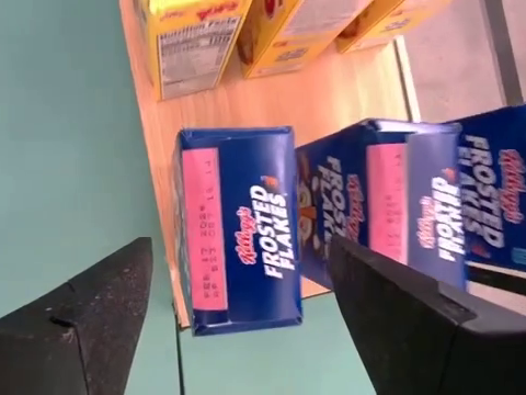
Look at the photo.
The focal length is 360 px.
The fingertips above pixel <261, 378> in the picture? Yes
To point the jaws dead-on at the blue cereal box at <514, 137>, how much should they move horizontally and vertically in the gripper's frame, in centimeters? Right: 11.7 centimeters; up: 2.6 centimeters
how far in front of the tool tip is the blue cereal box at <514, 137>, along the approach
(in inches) 2.1 inches
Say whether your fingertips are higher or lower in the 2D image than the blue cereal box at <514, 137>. Lower
